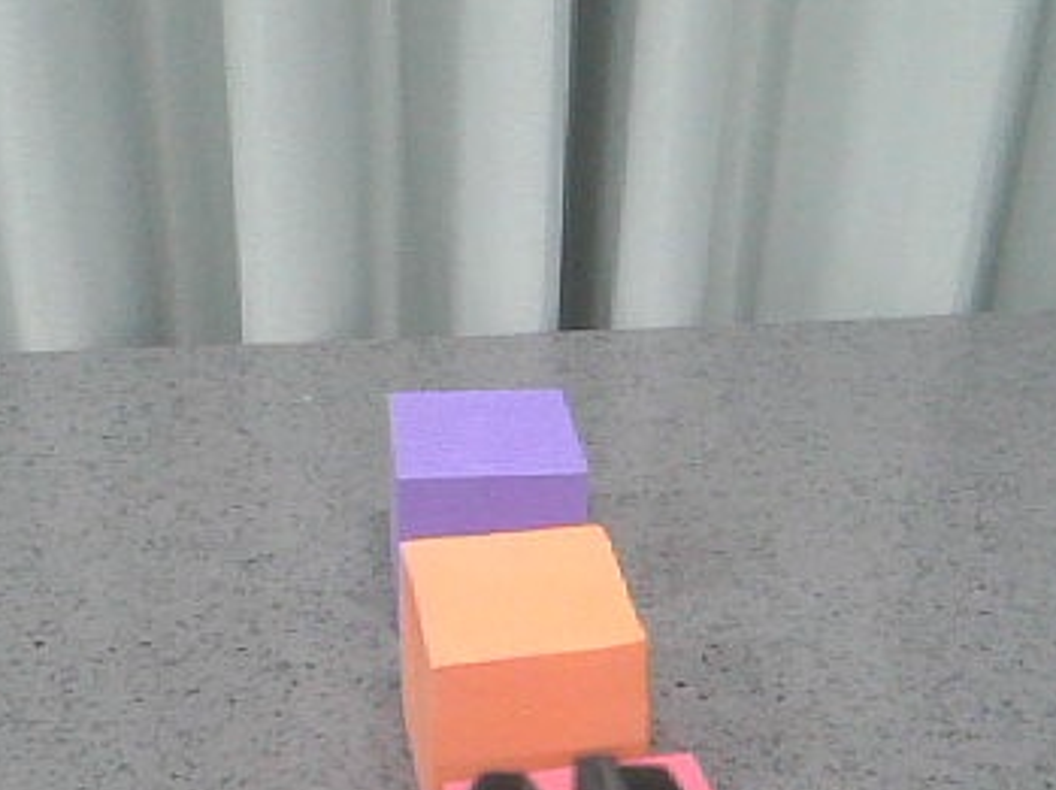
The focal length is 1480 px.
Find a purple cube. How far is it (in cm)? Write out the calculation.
Position in the image: (485, 458)
Endpoints: (394, 466), (585, 466)
Apparent size = 585 - 394 = 191 px
Real size ≈ 5.9 cm
Depth = focal length · real size / apparent size = 1480 · 5.9 / 191 = 45.7 cm
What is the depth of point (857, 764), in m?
0.43
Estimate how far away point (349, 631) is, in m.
0.48
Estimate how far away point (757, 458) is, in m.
0.59
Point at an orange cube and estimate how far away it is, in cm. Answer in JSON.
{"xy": [524, 649], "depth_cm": 37.3}
